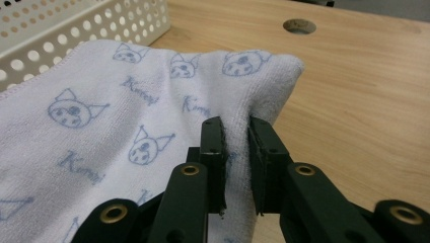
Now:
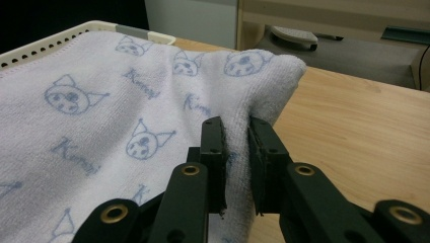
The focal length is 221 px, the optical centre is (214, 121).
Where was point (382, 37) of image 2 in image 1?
out of view
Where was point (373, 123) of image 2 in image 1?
[410, 67]
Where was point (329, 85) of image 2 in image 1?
[353, 27]
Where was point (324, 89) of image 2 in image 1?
[347, 31]
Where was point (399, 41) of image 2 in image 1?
out of view
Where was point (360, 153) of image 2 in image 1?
[393, 101]
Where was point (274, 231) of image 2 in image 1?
hidden
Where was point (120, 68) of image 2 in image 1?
moved
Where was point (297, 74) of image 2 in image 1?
moved
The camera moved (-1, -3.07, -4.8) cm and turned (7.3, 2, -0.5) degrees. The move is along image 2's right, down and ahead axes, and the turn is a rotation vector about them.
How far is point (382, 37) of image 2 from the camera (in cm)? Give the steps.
Match in image 1: out of view, so can't triangulate
Depth by eye ≈ 113.6 cm
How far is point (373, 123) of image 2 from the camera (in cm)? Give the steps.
Match in image 1: (410, 67)
Lens distortion: small
With the camera's turn undone = (410, 67) rotated by (-7.3, -2, 0.5) degrees = (393, 99)
Shift in y = 99 − 123 = -24 px
Pixels from centre = 99 − 121 = -22 px
Depth = (focal length × move down − pixels from centre × move ahead) / shift = (221 × (-3.07) − (-22) × (-4.8)) / (-24) = (-678.47 − 105.6) / (-24) = -784.07 / (-24) = 32.7 cm
